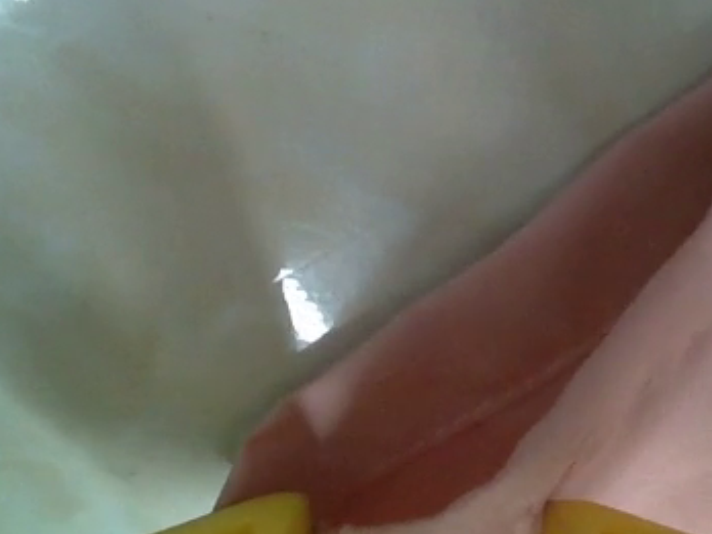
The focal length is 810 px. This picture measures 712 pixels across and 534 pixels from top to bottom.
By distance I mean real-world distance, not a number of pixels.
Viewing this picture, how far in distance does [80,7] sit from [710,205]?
62 millimetres

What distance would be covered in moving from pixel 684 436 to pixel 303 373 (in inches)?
1.84

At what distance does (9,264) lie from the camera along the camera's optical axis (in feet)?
0.278

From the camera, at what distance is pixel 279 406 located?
0.095 m

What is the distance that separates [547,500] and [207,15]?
61mm

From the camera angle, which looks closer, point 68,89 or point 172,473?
point 68,89

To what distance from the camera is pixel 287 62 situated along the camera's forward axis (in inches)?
2.93

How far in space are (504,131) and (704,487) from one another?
5.7cm

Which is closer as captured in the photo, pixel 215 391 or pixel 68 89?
pixel 68 89

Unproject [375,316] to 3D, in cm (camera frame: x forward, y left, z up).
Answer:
(9.1, -0.2, -0.5)

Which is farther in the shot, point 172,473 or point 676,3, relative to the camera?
point 172,473

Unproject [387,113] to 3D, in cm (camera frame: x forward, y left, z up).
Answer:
(7.8, -0.3, 1.5)

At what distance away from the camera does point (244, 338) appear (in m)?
0.091

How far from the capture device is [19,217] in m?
0.082

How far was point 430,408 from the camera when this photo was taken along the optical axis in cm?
9.0

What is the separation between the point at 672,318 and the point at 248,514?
4.9cm

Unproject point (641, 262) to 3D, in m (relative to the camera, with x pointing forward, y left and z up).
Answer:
(0.083, -0.030, 0.000)

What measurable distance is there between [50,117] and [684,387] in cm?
7.3

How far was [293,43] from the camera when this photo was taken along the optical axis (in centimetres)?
7.3

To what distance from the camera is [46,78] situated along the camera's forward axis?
0.244 feet

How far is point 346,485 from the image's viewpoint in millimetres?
92
